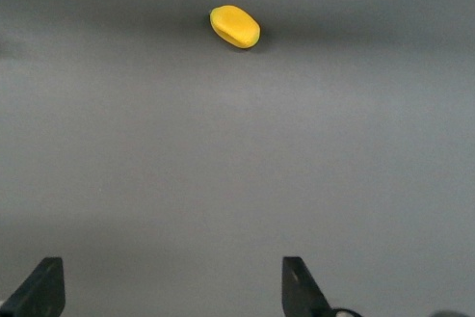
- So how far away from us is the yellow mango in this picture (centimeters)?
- about 55.9 cm
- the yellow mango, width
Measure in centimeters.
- about 4.8 cm
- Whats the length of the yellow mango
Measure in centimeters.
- about 8.0 cm
